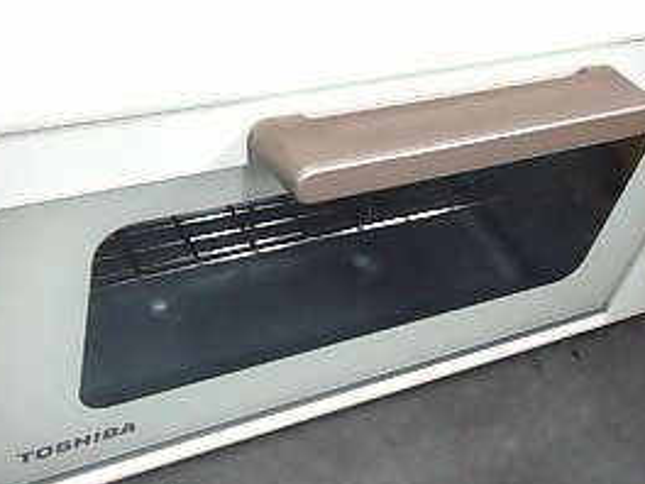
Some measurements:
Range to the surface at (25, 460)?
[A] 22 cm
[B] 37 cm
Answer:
B
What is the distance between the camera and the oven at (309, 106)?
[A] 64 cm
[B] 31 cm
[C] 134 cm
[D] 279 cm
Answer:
B
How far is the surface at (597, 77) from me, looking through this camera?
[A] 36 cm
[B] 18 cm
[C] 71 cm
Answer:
A
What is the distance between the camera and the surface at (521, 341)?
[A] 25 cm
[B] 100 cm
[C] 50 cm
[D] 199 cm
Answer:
C
